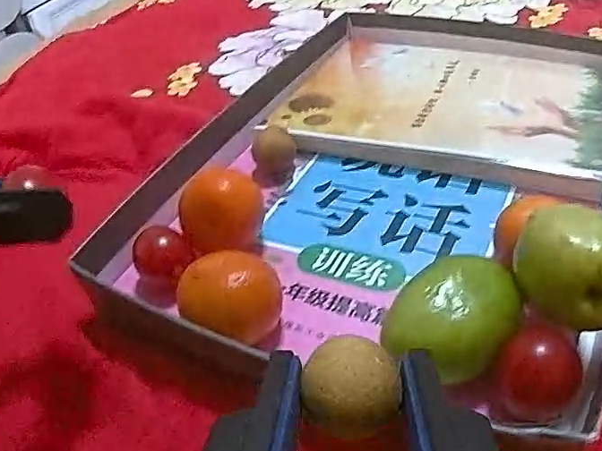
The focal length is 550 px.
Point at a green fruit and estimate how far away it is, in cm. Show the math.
Pixel: (461, 307)
Edges: (409, 281), (498, 350)
Apparent size = √((498 − 409)² + (350 − 281)²) = 113 px
Real size ≈ 3.9 cm
Depth = focal length × real size ÷ apparent size = 550 × 3.9 ÷ 113 = 19.0 cm
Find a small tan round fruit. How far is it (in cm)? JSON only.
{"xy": [348, 379], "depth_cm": 11.8}
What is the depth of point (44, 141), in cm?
37.5
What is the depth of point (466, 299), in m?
0.18
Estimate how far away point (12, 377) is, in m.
0.22
